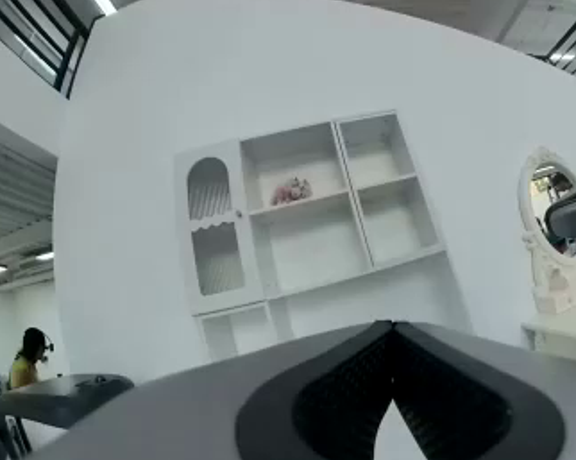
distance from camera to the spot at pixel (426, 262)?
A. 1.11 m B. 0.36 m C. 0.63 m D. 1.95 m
A.
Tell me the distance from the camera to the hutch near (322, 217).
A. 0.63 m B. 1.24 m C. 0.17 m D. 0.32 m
B.
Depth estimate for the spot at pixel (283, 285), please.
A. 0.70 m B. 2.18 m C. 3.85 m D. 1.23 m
D.
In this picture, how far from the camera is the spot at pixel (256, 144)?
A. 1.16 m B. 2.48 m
A.
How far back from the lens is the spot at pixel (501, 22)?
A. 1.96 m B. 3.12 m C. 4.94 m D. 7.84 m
B.
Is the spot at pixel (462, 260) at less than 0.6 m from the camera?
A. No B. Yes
A.
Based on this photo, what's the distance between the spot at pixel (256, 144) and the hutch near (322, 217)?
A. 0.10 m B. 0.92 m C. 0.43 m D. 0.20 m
C.
